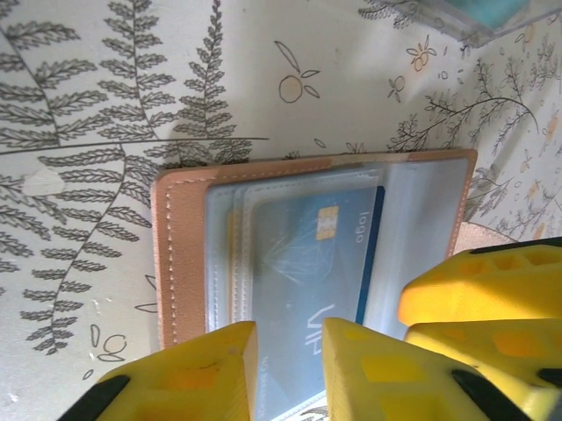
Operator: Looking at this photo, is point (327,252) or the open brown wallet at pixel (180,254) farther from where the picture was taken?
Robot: Point (327,252)
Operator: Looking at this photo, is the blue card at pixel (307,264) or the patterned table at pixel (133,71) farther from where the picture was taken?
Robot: The blue card
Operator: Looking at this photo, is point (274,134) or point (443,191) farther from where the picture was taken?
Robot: Point (443,191)
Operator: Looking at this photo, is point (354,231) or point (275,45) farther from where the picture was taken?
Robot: Point (354,231)
